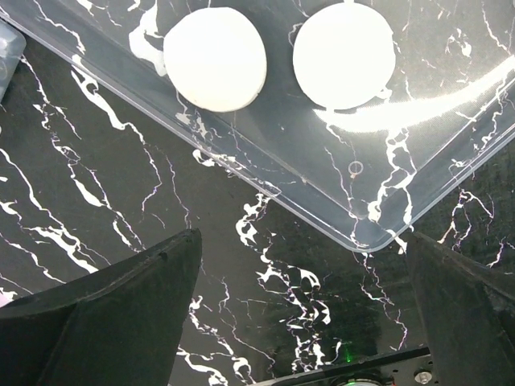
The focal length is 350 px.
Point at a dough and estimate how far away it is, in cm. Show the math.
Pixel: (215, 54)
Edge pixels: (172, 82), (260, 38)
Size in the image = √((260 − 172)² + (82 − 38)²) = 98 px
True size ≈ 6.2 cm
Distance = focal length × true size / size in the image = 350 × 6.2 / 98 = 22.1 cm
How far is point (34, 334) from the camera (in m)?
0.06
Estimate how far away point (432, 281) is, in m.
0.12
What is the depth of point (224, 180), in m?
0.26
